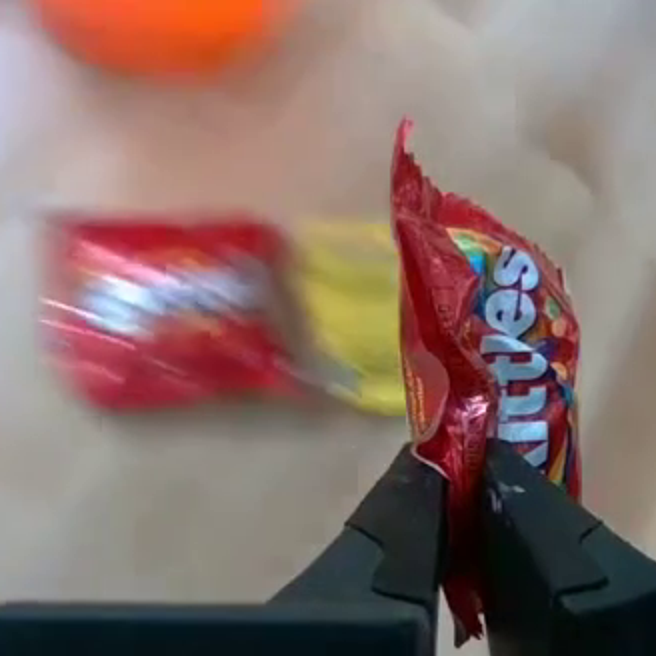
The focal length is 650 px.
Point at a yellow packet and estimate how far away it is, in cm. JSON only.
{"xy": [347, 261], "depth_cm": 23.9}
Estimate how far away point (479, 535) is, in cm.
8.8
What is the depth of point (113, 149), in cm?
24.8
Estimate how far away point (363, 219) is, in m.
0.26
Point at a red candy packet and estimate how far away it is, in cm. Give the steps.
Position in the image: (161, 297)
Endpoints: (45, 313), (269, 313)
Size in the image = 269 - 45 = 224 px
Real size ≈ 7.6 cm
Depth = focal length * real size / size in the image = 650 * 7.6 / 224 = 22.1 cm
